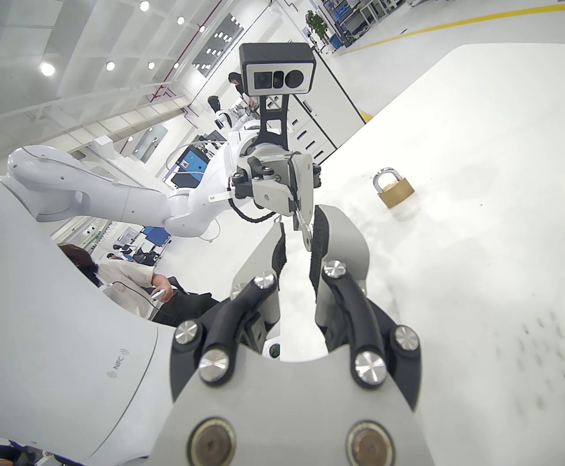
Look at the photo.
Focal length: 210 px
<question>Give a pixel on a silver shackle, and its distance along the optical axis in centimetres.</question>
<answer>(376, 182), 32.1 cm</answer>
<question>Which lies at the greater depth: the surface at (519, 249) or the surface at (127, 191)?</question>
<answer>The surface at (127, 191)</answer>
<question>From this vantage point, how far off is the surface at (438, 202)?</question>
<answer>26.8 cm</answer>
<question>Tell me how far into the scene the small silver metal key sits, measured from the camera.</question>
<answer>Can't see any small silver metal key</answer>
